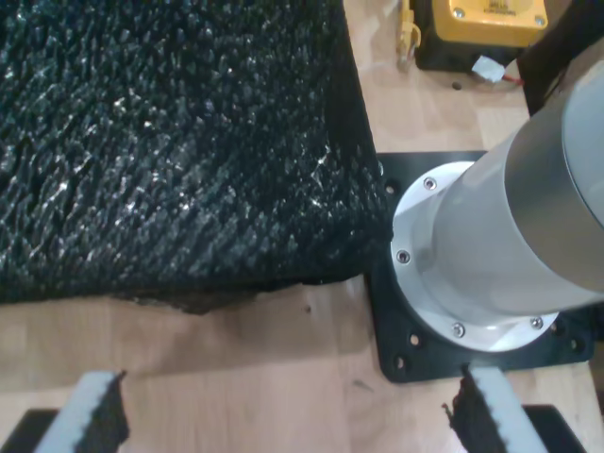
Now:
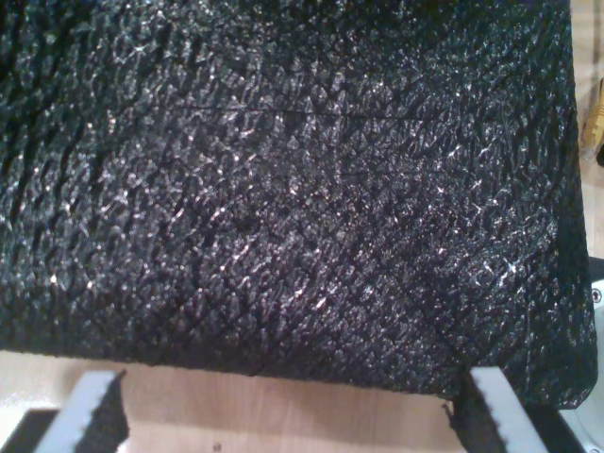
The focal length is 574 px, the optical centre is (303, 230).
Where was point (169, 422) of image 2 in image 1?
[29, 388]
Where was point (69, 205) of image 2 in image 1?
out of view
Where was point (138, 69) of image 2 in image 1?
out of view
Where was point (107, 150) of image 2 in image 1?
out of view
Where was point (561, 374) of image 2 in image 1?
[350, 238]
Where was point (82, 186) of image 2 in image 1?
out of view
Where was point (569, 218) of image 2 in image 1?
[340, 103]
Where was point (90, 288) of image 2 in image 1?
out of view
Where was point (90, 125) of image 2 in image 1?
out of view
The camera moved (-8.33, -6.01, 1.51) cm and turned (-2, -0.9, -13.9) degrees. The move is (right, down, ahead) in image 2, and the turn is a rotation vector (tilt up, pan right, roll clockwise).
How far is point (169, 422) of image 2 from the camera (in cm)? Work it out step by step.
Match in image 1: (29, 388)
Lens distortion: small
With the camera's turn undone = (29, 388) rotated by (2, 0.9, 13.9) degrees = (15, 298)
Parallax in x = 15 - 169 = -154 px
Pixels from centre = 15 - 303 = -288 px
Depth = (focal length * move right - pixels from centre * move ahead) / parallax = (574 * (-8.33) - (-288) * 1.51) / (-154) = (-4781.42 - (-434.88)) / (-154) = -4346.54 / (-154) = 28.2 cm
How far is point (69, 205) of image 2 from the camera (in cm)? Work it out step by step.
Match in image 1: out of view, so can't triangulate
Depth ~ 20.1 cm
